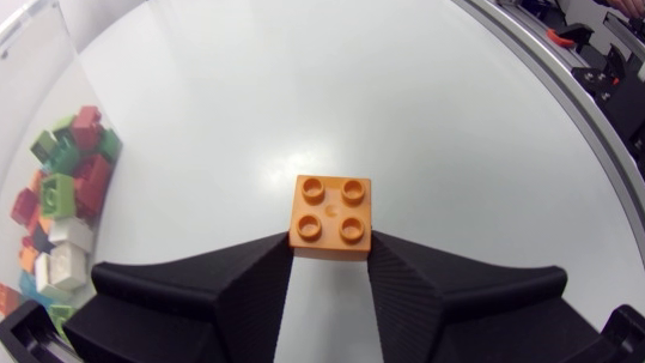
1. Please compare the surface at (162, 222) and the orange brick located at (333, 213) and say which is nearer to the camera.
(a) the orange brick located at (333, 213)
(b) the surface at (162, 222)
(a) the orange brick located at (333, 213)
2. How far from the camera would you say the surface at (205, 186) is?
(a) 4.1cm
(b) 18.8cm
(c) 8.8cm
(b) 18.8cm
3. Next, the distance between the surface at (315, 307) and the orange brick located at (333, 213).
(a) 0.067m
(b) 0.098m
(a) 0.067m
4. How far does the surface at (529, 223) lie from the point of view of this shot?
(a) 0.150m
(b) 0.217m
(a) 0.150m
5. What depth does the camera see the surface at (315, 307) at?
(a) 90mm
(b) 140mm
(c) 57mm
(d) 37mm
(b) 140mm
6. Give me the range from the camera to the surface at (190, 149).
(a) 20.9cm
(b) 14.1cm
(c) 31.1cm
(a) 20.9cm
